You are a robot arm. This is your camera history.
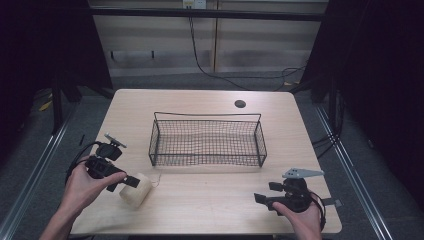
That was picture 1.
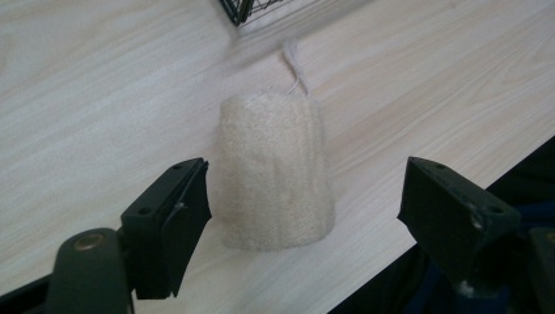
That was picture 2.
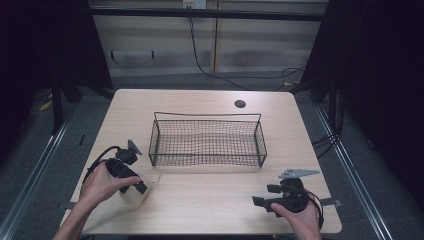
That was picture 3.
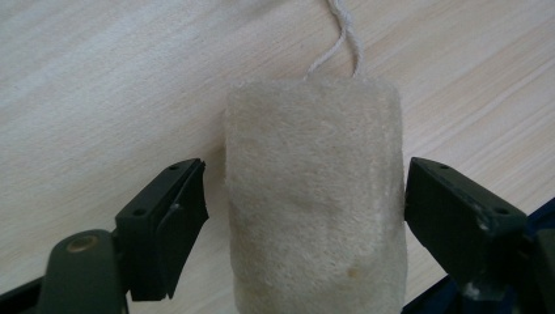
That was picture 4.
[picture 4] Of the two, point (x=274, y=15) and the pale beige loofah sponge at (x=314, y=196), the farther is point (x=274, y=15).
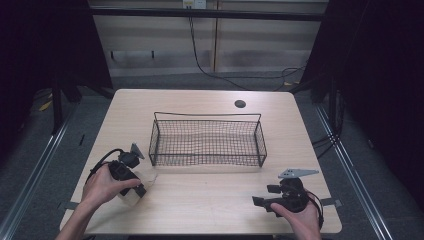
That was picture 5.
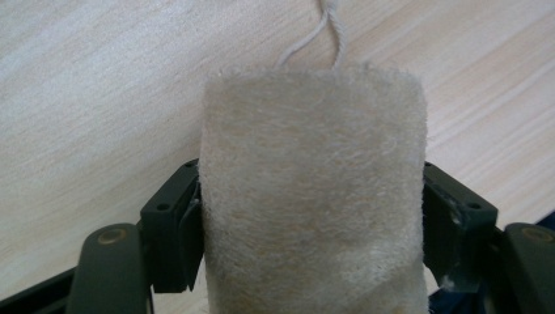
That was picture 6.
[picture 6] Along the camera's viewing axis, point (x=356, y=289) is 6.5 centimetres out.
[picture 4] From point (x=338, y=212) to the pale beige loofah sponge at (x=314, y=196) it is 0.8 centimetres.
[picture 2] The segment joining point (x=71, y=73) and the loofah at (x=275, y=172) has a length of 13.4 centimetres.
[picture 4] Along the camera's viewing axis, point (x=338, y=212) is 8.1 centimetres out.
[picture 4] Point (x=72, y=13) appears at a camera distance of 10.2 centimetres.
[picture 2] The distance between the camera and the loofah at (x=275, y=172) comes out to 13.8 centimetres.
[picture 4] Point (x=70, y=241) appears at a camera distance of 6.3 centimetres.
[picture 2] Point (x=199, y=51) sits 18.3 centimetres from the camera.
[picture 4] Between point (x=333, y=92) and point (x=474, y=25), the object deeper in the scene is point (x=474, y=25).
